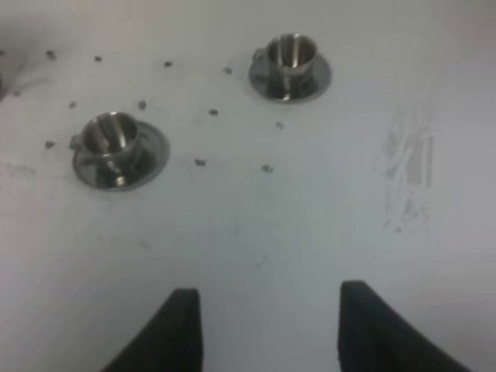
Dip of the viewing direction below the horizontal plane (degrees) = 53
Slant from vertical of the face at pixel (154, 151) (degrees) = 64
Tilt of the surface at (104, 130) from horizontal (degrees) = 46
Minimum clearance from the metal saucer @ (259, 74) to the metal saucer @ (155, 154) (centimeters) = 12.1
